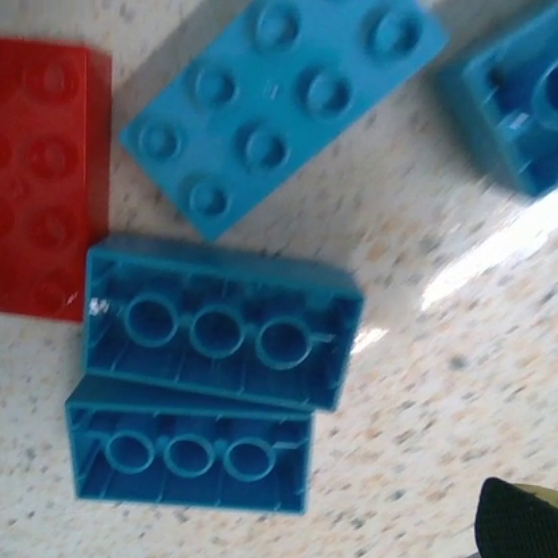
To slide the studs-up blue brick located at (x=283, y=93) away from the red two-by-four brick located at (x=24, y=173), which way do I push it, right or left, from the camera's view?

right

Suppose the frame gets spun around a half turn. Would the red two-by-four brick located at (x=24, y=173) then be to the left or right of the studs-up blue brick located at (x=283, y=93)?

right

